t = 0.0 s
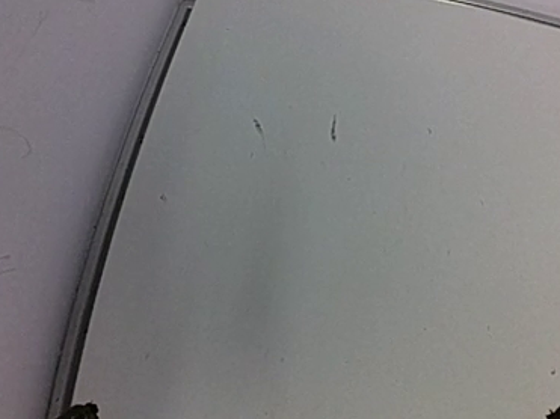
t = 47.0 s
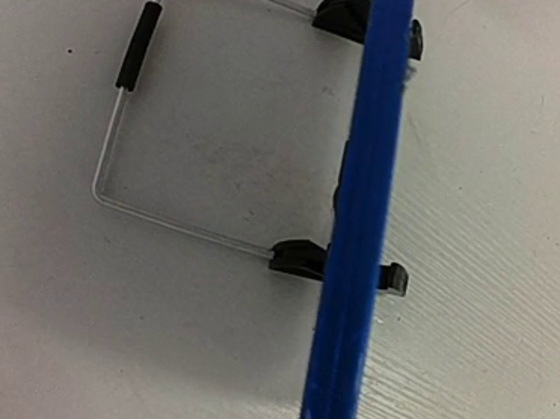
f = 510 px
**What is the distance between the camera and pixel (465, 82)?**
approx. 13.4 inches

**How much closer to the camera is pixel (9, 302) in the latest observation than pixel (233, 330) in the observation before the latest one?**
4.9 inches

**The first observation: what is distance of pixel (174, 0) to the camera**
approx. 19.0 inches

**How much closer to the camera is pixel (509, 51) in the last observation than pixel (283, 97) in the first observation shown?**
2.9 inches

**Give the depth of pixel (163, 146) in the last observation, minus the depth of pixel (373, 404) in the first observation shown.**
-2.4 inches

